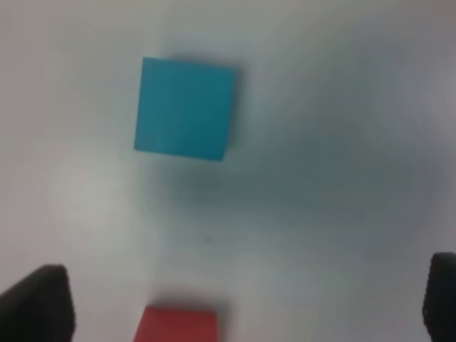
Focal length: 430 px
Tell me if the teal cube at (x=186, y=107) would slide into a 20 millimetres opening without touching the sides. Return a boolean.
false

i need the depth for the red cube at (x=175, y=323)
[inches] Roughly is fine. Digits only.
8

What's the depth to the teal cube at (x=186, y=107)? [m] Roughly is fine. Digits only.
0.18

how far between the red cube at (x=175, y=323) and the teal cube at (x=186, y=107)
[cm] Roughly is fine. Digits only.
11

